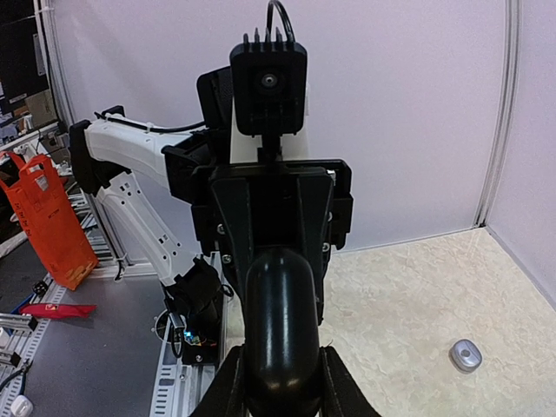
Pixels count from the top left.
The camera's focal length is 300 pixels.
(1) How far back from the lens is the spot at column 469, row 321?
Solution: 46.9 cm
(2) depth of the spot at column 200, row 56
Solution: 49.1 cm
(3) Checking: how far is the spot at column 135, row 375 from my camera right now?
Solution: 44.2 cm
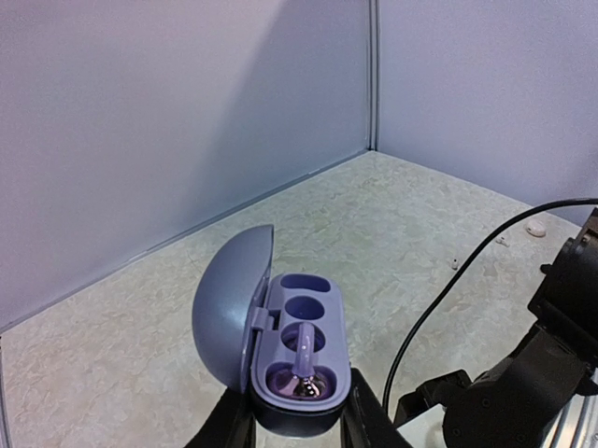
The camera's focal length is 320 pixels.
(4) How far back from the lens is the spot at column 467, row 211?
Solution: 66.0 cm
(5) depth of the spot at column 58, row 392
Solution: 32.5 cm
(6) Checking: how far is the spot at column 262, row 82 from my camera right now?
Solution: 67.7 cm
